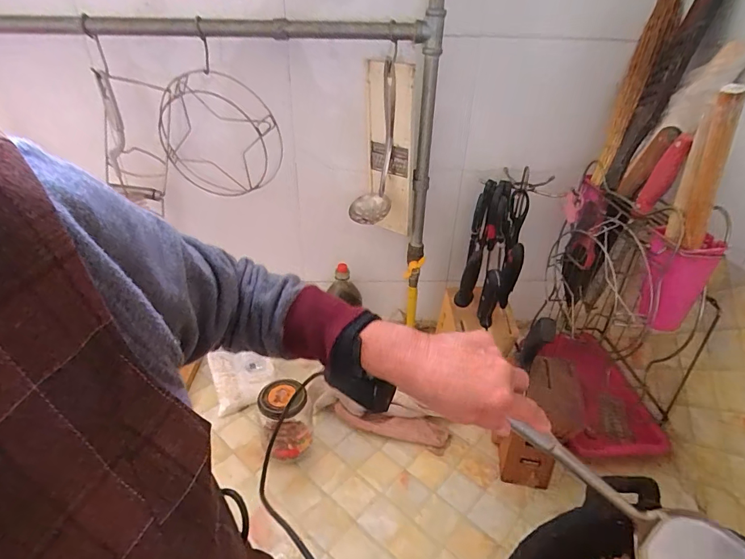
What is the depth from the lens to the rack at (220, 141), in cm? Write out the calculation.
Edge pixels: (220, 71), (221, 197)
Physical size across the line of sight ≈ 19.8 cm
Size in the image = √((221 - 220)² + (197 - 71)²) = 126 px
Focal length ≈ 420 px
Distance = focal length · physical size / size in the image = 420 · 19.8 / 126 = 66.0 cm
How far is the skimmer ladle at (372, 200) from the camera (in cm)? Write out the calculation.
Edge pixels: (394, 59), (354, 222)
Physical size across the line of sight ≈ 26.5 cm
Size in the image = √((394 - 354)² + (222 - 59)²) = 168 px
Distance = focal length · physical size / size in the image = 420 · 26.5 / 168 = 66.2 cm
